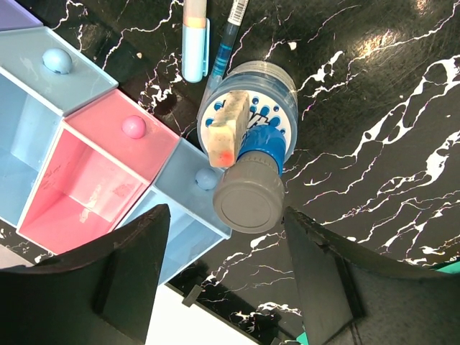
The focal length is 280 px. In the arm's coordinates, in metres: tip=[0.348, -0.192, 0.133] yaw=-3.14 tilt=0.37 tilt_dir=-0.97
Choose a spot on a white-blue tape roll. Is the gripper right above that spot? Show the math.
White-blue tape roll: at (269, 93)
Spot straight below the gripper: (227, 211)
Error right in the image ~ 0.013 m
Error up in the image ~ 0.050 m
Image right, in the arm's axes = (cos(yaw), sin(yaw)) = (cos(-3.14), sin(-3.14)) = (-1.000, -0.002)
Image up, in the arm's axes = (-sin(yaw), cos(yaw)) = (0.002, -1.000)
Move = error right * image right + error up * image up = 0.013 * (-1.000, -0.002) + 0.050 * (0.002, -1.000) = (-0.013, -0.050) m
New position = tip + move = (0.348, -0.192) + (-0.013, -0.050) = (0.335, -0.242) m
Length of the move = sqrt((-0.013)**2 + (-0.050)**2) = 0.052 m
Lined up (within 0.02 m)? 0.052 >= 0.02, so no
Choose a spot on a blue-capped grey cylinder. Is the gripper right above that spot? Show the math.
Blue-capped grey cylinder: at (249, 198)
Spot straight below the gripper: (227, 211)
Error right in the image ~ 0.012 m
Error up in the image ~ 0.020 m
Image right, in the arm's axes = (cos(yaw), sin(yaw)) = (cos(-3.14), sin(-3.14)) = (-1.000, -0.002)
Image up, in the arm's axes = (-sin(yaw), cos(yaw)) = (0.002, -1.000)
Move = error right * image right + error up * image up = 0.012 * (-1.000, -0.002) + 0.020 * (0.002, -1.000) = (-0.012, -0.020) m
New position = tip + move = (0.348, -0.192) + (-0.012, -0.020) = (0.336, -0.212) m
Length of the move = sqrt((-0.012)**2 + (-0.020)**2) = 0.023 m
Lined up (within 0.02 m)? 0.023 >= 0.02, so no
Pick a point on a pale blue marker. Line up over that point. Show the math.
Pale blue marker: at (194, 39)
Spot straight below the gripper: (227, 211)
Error right in the image ~ -0.048 m
Error up in the image ~ 0.071 m
Image right, in the arm's axes = (cos(yaw), sin(yaw)) = (cos(-3.14), sin(-3.14)) = (-1.000, -0.002)
Image up, in the arm's axes = (-sin(yaw), cos(yaw)) = (0.002, -1.000)
Move = error right * image right + error up * image up = -0.048 * (-1.000, -0.002) + 0.071 * (0.002, -1.000) = (0.048, -0.071) m
New position = tip + move = (0.348, -0.192) + (0.048, -0.071) = (0.396, -0.263) m
Length of the move = sqrt(0.048**2 + (-0.071)**2) = 0.086 m
Already lined up (within 0.02 m)? 0.086 >= 0.02, so no
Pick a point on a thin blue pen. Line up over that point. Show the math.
Thin blue pen: at (228, 36)
Spot straight below the gripper: (227, 211)
Error right in the image ~ -0.026 m
Error up in the image ~ 0.073 m
Image right, in the arm's axes = (cos(yaw), sin(yaw)) = (cos(-3.14), sin(-3.14)) = (-1.000, -0.002)
Image up, in the arm's axes = (-sin(yaw), cos(yaw)) = (0.002, -1.000)
Move = error right * image right + error up * image up = -0.026 * (-1.000, -0.002) + 0.073 * (0.002, -1.000) = (0.026, -0.073) m
New position = tip + move = (0.348, -0.192) + (0.026, -0.073) = (0.374, -0.265) m
Length of the move = sqrt(0.026**2 + (-0.073)**2) = 0.077 m
Already lined up (within 0.02 m)? 0.077 >= 0.02, so no
